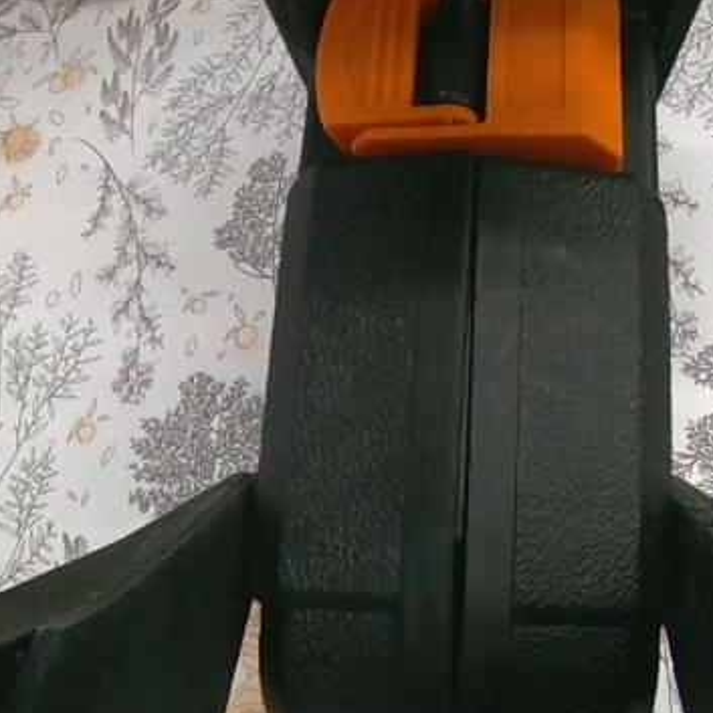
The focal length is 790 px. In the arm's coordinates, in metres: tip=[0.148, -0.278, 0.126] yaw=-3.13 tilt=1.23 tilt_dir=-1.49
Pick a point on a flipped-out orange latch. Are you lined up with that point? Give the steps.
Flipped-out orange latch: pixel (556, 17)
Going straight down, the gripper lands at: (453, 490)
Error right in the image ≈ 0.026 m
Error up in the image ≈ 0.075 m
Image right, in the arm's axes = (cos(yaw), sin(yaw)) = (cos(-3.13), sin(-3.13)) = (-1.000, -0.012)
Image up, in the arm's axes = (-sin(yaw), cos(yaw)) = (0.012, -1.000)
Move = error right × image right + error up × image up = 0.026 × (-1.000, -0.012) + 0.075 × (0.012, -1.000) = (-0.025, -0.075) m
New position = tip + move = (0.148, -0.278) + (-0.025, -0.075) = (0.123, -0.353) m
Length of the move = √((-0.025)² + (-0.075)²) = 0.079 m
Lined up (within 0.02 m)? 0.079 ≥ 0.02, so no
